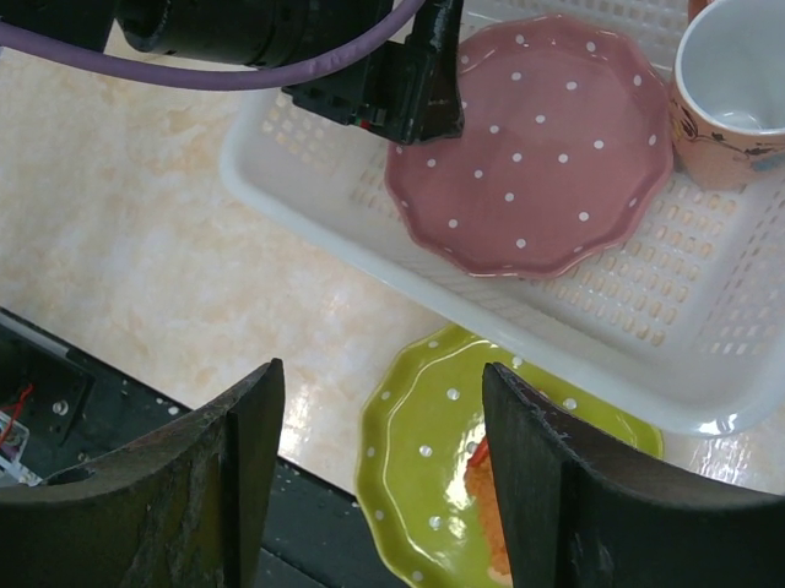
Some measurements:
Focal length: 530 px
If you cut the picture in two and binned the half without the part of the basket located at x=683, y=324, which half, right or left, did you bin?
left
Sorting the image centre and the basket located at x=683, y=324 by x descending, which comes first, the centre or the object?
the object
